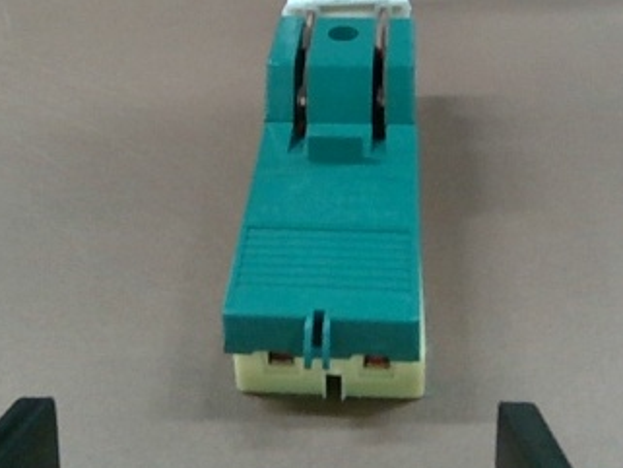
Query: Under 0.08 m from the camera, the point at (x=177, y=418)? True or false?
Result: False.
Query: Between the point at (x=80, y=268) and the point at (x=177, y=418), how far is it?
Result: 0.060 m.
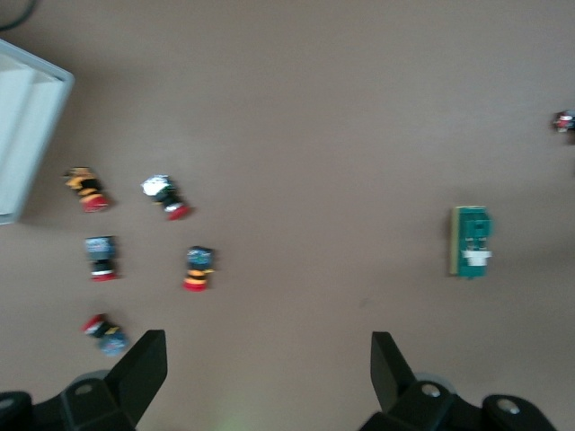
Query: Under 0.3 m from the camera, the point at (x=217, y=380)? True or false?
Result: False.
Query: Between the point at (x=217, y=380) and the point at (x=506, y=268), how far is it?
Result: 0.570 m.
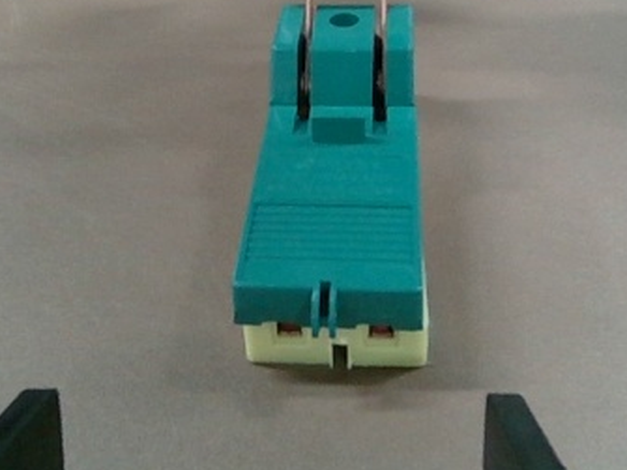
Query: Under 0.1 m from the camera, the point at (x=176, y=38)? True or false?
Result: False.
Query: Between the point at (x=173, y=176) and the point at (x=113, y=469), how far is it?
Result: 0.102 m.
